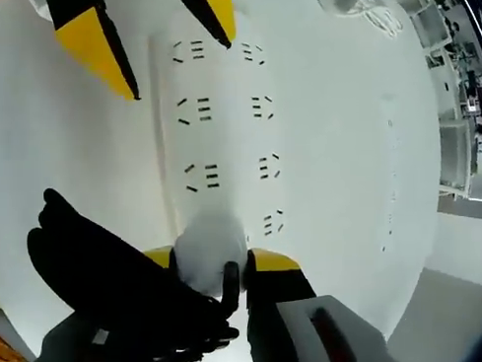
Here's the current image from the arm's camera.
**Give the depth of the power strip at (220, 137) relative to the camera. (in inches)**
5.9

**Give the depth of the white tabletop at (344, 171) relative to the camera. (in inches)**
9.2

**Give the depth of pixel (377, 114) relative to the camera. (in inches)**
10.2

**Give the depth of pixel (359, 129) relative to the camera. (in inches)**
9.5

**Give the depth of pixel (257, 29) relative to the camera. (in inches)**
6.9

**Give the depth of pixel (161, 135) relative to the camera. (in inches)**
6.0

